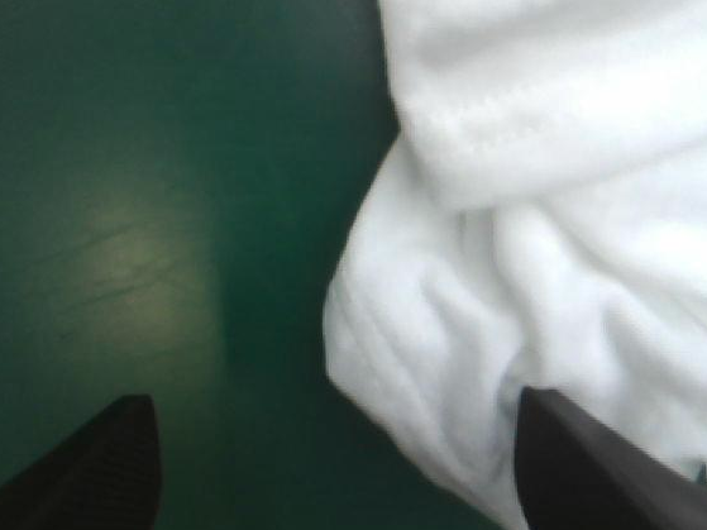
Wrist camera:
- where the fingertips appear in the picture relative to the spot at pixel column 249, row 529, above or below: above
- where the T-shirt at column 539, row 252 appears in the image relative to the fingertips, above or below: above
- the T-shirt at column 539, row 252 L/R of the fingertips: right
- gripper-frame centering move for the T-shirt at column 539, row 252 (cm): right by 3.6, up by 3.5
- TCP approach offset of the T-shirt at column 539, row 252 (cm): 0.6
